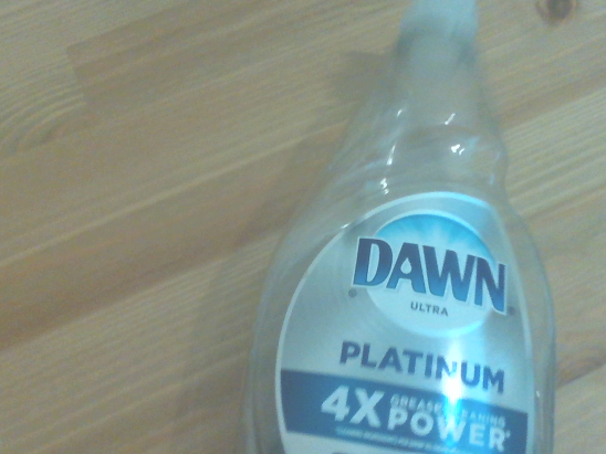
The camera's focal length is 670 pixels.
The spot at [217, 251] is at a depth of 281 mm.
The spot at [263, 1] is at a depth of 329 mm.
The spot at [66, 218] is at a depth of 285 mm.
